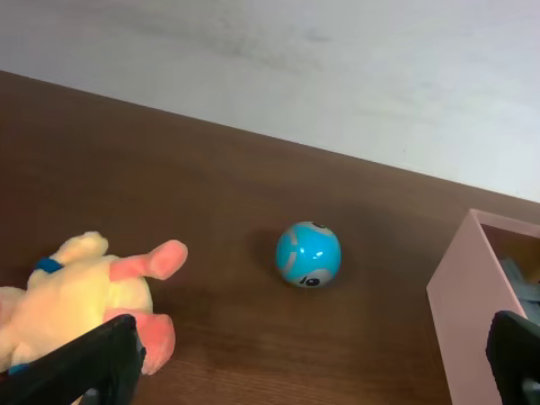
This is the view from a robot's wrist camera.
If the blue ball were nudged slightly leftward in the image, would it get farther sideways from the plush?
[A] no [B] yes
A

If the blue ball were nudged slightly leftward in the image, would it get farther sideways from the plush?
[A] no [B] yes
A

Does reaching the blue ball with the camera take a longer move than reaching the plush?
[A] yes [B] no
A

